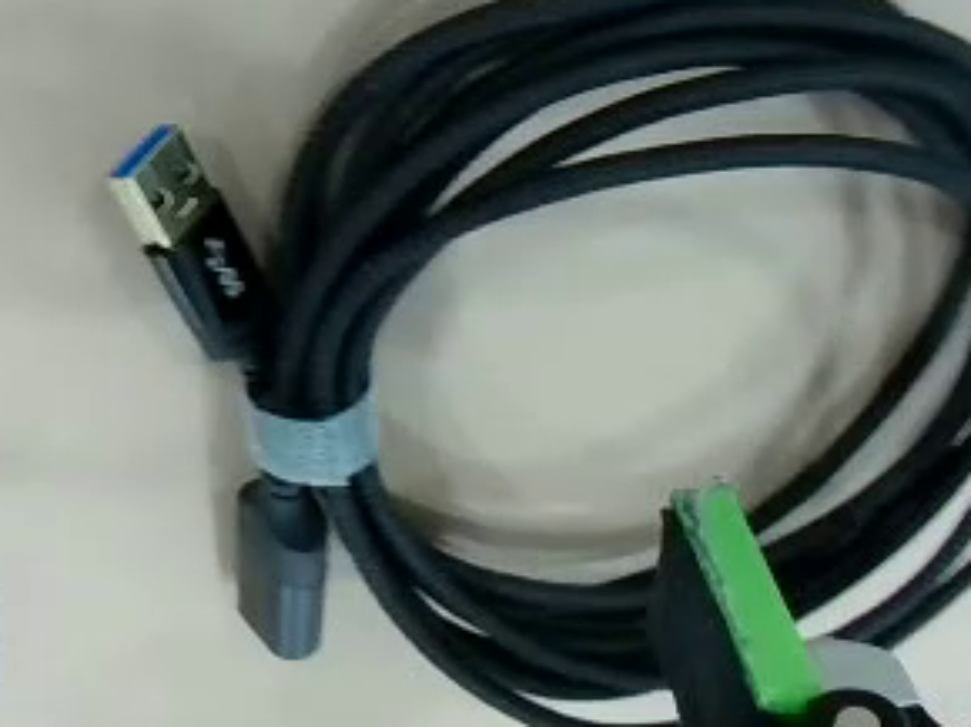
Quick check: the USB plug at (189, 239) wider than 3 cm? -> No.
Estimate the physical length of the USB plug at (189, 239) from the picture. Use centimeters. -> 3.1 cm.
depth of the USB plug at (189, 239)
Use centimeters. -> 16.3 cm.
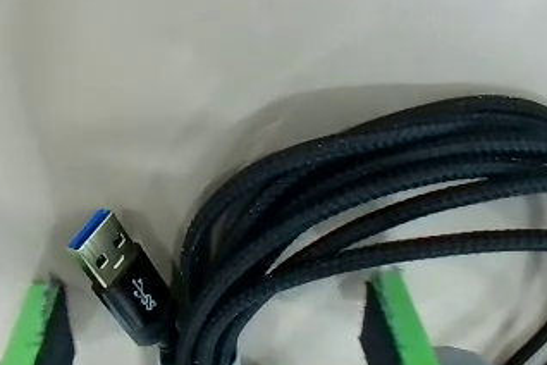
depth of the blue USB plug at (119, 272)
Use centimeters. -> 13.0 cm.
